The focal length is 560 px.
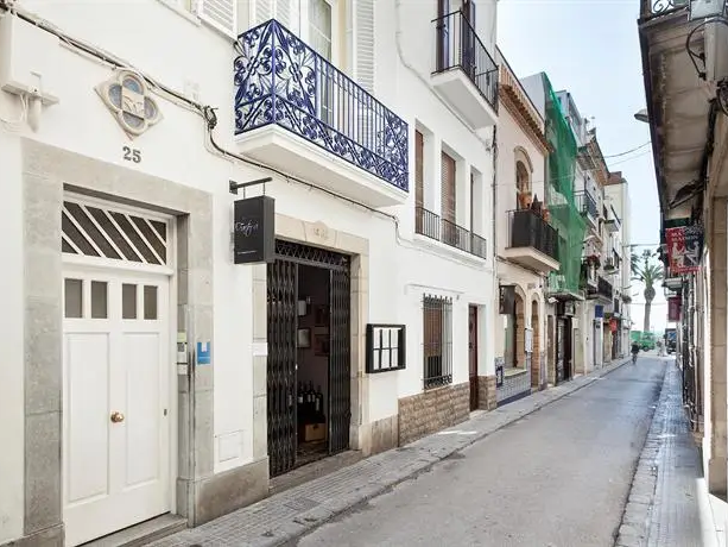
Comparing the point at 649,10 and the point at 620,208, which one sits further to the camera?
the point at 620,208

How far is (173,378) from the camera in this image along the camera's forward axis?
5.52 metres

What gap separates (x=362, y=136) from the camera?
766 centimetres

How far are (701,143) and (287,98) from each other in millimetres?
4552

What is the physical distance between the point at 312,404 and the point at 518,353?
32.3ft

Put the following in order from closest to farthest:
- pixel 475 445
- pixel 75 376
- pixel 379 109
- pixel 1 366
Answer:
pixel 1 366
pixel 75 376
pixel 379 109
pixel 475 445

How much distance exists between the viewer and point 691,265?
9.62 meters

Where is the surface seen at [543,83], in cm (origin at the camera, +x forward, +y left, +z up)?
(1874, -603, 637)

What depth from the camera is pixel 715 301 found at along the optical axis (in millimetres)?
6126

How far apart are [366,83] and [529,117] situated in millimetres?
9490

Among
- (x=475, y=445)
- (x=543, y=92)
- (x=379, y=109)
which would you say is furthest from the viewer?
(x=543, y=92)

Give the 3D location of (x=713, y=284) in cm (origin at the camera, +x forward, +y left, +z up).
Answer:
(626, -392, -13)

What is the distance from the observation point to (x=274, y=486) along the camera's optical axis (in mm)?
6393

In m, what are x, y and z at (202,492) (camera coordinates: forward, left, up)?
(5.42, 1.57, -2.13)

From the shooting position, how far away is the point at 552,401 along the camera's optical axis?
50.8ft

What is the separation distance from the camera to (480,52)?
12.1 meters

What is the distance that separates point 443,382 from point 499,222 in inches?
216

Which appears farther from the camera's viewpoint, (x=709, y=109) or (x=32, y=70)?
(x=709, y=109)

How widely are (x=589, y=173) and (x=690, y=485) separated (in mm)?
24150

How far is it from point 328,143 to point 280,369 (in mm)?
2802

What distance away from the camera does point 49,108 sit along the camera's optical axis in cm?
426

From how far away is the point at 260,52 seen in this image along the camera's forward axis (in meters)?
5.90

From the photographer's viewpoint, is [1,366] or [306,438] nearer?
[1,366]
